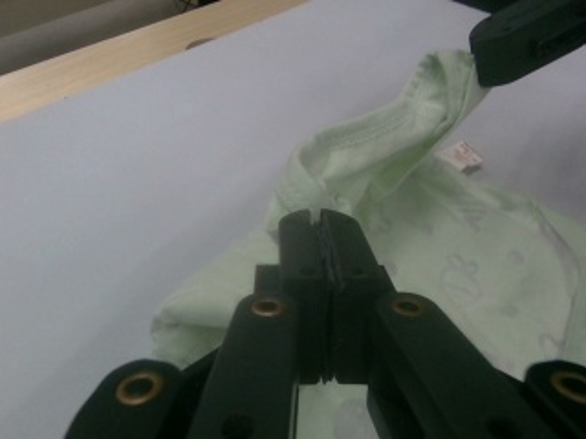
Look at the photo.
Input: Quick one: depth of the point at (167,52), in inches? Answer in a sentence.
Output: The depth of the point at (167,52) is 14.8 in.
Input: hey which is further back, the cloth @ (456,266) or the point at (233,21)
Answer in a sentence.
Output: Of the cloth @ (456,266) and the point at (233,21), the camera is farther from the point at (233,21).
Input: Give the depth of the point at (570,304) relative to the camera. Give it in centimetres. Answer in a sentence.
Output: The point at (570,304) lies at roughly 20.0 cm from the camera.
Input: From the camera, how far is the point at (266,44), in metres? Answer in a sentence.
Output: The camera sees the point at (266,44) at a depth of 0.354 m.
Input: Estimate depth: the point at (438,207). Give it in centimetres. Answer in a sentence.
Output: From the viewpoint of this photo, the point at (438,207) is 23.2 cm away.
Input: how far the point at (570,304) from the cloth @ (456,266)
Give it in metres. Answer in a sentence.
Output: The segment joining the point at (570,304) and the cloth @ (456,266) has a length of 0.057 m.
